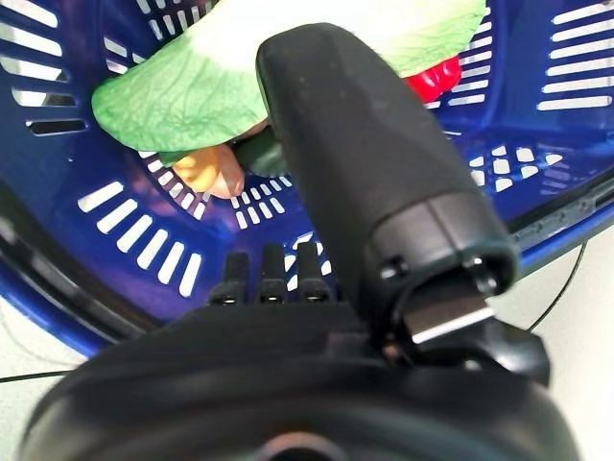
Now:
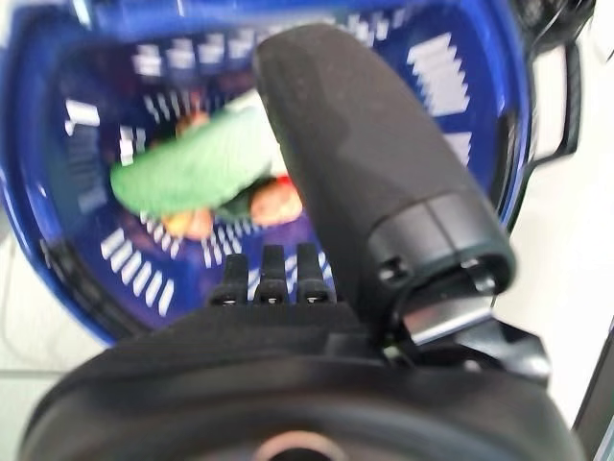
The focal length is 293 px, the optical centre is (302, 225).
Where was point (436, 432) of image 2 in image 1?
on the gripper
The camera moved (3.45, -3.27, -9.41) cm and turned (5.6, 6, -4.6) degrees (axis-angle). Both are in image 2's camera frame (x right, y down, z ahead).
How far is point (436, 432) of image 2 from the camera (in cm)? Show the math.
In image 1: it moves with the camera, so can't triangulate
Depth by eye ≈ 4.4 cm
